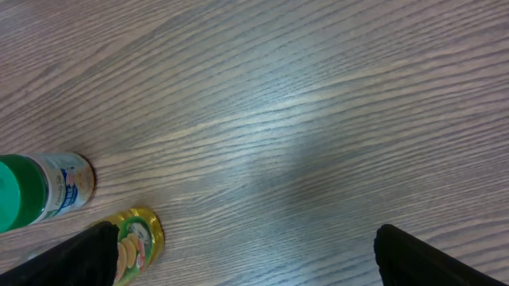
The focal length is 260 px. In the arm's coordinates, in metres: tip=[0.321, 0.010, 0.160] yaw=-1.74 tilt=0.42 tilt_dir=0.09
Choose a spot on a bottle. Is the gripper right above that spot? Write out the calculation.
Bottle: pixel (46, 179)
Going straight down, the gripper lands at: (271, 172)
Offset right in the image ≈ -0.199 m
Offset up in the image ≈ -0.003 m
Image right, in the arm's axes = (cos(yaw), sin(yaw)) = (cos(-1.74), sin(-1.74)) = (-0.168, -0.986)
Image up, in the arm's axes = (-sin(yaw), cos(yaw)) = (0.986, -0.168)
Move = offset right × image right + offset up × image up = -0.199 × (-0.168, -0.986) + (-0.003) × (0.986, -0.168) = (0.030, 0.197) m
Goal = tip + move = (0.321, 0.010) + (0.030, 0.197) = (0.351, 0.207) m
Distance to move = √(0.030² + 0.197²) = 0.199 m
Lined up (within 0.02 m)? 0.199 ≥ 0.02, so no
